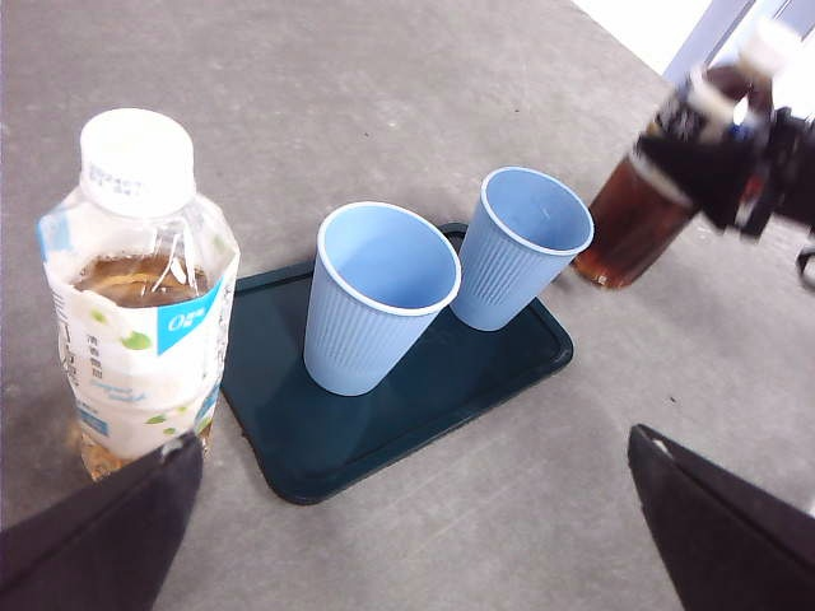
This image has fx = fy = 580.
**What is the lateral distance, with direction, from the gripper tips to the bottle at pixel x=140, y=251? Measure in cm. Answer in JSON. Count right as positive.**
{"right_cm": -8.8}

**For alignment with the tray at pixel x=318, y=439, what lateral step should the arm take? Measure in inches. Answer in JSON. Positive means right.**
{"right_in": -2.4}

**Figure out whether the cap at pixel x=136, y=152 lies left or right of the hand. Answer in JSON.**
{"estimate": "left"}

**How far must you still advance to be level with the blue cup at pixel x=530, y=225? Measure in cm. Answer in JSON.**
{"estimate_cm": 33.1}

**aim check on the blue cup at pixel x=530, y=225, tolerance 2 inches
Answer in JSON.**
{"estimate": false}

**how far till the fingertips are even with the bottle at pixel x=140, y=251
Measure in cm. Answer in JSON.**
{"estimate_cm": 7.2}

